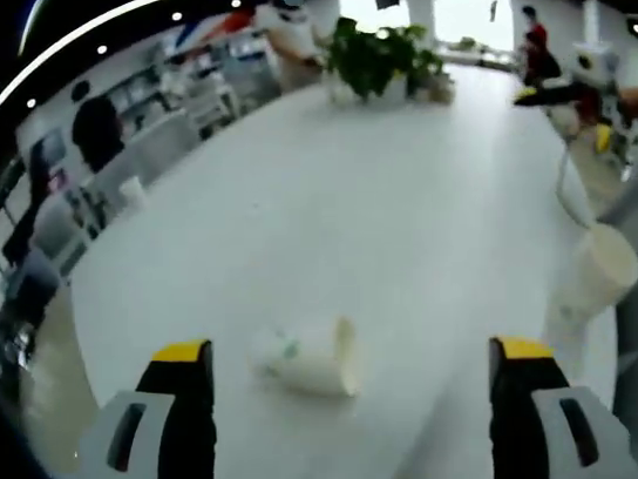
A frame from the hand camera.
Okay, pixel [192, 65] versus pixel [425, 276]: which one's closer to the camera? Pixel [425, 276]
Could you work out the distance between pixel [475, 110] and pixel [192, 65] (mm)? 5117 mm
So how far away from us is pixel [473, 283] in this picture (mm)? 257 mm
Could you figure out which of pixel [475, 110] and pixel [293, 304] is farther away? Pixel [475, 110]
